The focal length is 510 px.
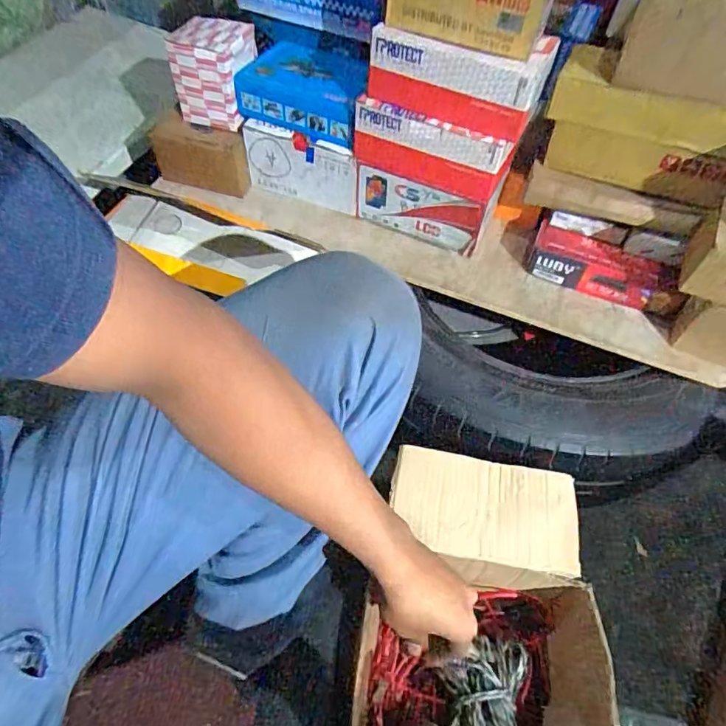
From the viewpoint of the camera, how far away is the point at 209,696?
0.583 m

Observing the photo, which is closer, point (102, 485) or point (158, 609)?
point (102, 485)

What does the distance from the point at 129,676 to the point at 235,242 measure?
1.741 ft

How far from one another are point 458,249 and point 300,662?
54.2cm

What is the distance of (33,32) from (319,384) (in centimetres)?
124.5

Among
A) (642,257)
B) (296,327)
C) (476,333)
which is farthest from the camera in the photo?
(476,333)

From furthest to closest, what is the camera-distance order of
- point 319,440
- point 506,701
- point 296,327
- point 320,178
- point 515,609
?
point 320,178 → point 515,609 → point 506,701 → point 296,327 → point 319,440

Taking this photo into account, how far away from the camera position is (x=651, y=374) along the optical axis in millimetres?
626

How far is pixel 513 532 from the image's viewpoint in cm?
51.1

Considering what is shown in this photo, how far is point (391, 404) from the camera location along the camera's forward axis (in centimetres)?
44.1

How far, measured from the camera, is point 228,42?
630mm

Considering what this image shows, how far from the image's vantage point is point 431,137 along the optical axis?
1.914 feet

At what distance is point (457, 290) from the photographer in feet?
2.149

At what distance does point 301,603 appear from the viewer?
57.4 centimetres

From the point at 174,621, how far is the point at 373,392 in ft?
1.303

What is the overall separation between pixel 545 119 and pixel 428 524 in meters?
0.472

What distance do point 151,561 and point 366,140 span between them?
0.508 m

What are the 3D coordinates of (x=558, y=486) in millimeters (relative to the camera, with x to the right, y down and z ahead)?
(205, 130, 538)

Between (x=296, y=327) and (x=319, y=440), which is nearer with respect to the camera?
(x=319, y=440)

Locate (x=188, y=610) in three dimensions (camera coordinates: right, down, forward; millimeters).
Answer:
(-204, 289, 597)

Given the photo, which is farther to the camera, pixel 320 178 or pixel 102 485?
pixel 320 178

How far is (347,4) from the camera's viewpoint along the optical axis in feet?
2.089

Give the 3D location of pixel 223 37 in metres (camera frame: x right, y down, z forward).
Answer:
(-0.173, -0.403, 0.634)
